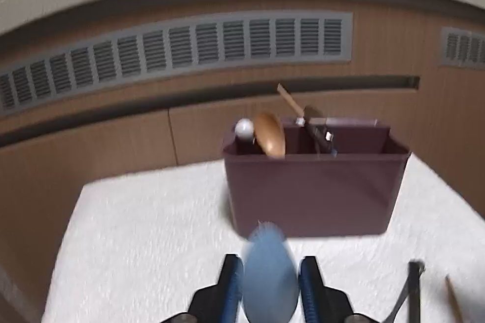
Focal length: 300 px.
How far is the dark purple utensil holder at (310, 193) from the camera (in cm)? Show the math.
Physical size ≈ 17.5 cm
Edge pixels: (227, 181), (402, 175)
Size in the image = √((402 − 227)² + (181 − 175)²) = 175 px
Depth = focal length × physical size / size in the image = 300 × 17.5 / 175 = 30.0 cm
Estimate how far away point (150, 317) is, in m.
0.247
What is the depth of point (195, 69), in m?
0.400
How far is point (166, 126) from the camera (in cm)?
43.7
